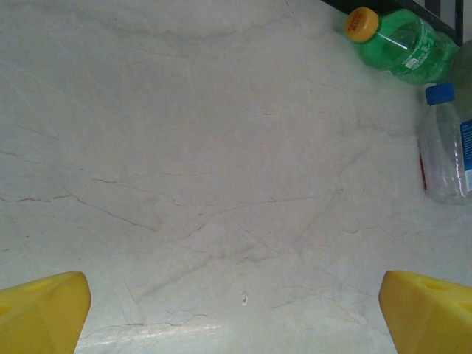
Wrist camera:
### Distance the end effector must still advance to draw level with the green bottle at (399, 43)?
10.1 inches in the pointing direction.

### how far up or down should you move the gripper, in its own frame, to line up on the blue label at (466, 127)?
Move 1.2 inches down.

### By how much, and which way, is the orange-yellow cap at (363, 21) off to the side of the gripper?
My estimate is 5.1 inches right.

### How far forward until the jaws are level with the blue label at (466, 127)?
Around 11.3 inches forward.

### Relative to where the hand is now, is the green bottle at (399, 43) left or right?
Going by the photo, right.

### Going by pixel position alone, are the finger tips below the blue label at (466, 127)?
Yes.

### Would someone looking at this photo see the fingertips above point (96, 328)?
Yes.

